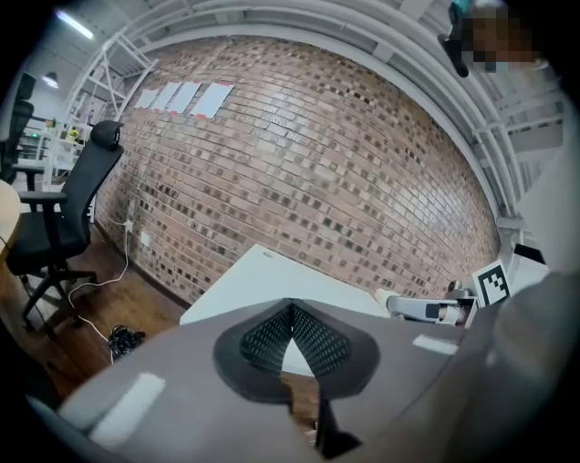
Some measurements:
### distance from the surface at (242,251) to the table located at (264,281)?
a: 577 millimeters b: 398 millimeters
b: 398 millimeters

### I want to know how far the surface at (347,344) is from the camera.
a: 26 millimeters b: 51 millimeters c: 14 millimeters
b: 51 millimeters

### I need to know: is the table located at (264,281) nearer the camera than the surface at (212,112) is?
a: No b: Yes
b: Yes

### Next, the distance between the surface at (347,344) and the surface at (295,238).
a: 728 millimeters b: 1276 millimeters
a: 728 millimeters

